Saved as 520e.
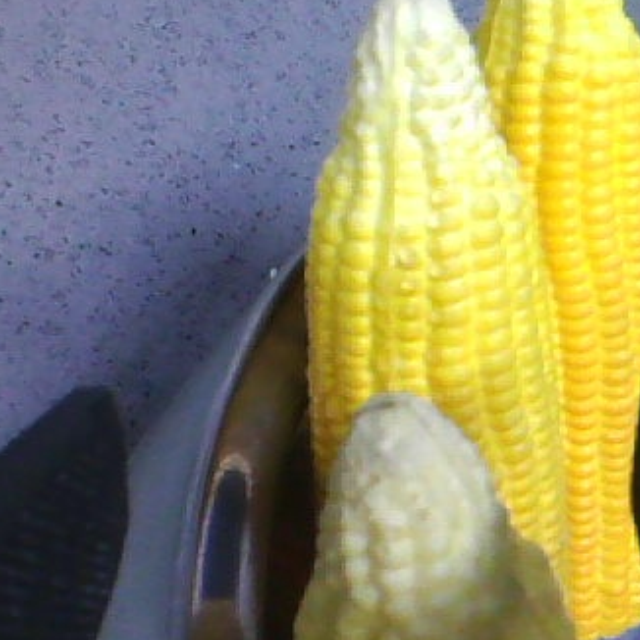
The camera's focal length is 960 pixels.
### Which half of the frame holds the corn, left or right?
right

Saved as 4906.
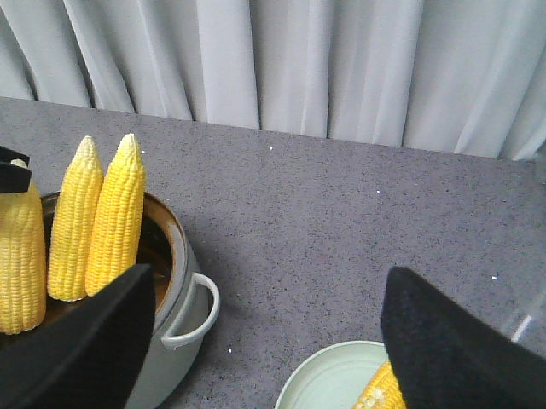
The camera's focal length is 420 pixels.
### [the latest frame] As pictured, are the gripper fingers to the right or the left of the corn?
right

